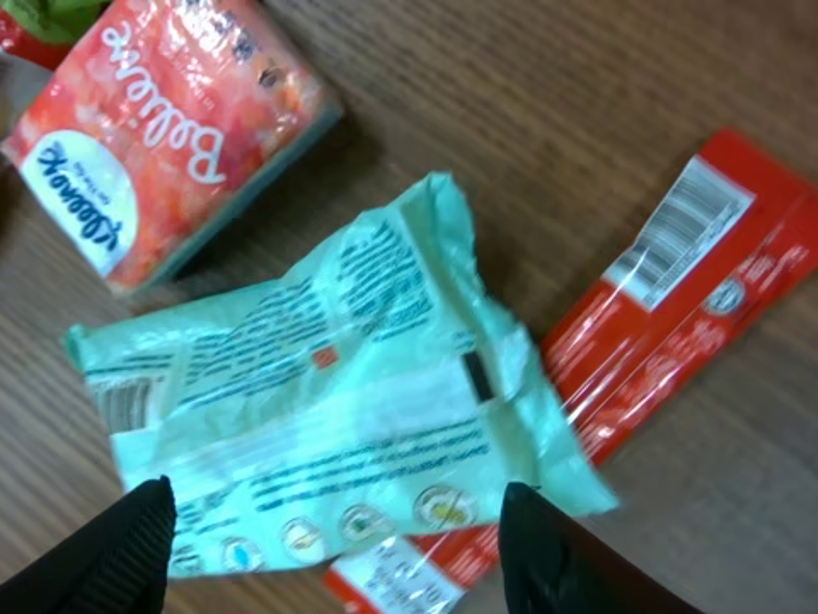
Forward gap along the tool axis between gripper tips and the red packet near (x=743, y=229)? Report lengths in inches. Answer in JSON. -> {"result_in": 1.8}
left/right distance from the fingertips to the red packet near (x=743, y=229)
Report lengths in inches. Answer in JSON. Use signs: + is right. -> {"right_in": 3.6}
